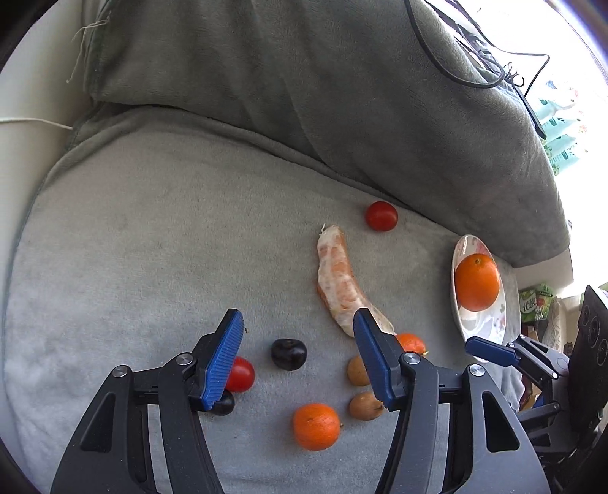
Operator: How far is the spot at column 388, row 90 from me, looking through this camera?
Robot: 12.7 cm.
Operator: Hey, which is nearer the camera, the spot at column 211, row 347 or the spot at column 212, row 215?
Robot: It's the spot at column 211, row 347.
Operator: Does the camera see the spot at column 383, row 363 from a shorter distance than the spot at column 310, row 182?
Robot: yes
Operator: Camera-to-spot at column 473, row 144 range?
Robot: Estimated at 14.4 cm.
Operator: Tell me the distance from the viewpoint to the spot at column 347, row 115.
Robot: It's roughly 16.4 cm from the lens.
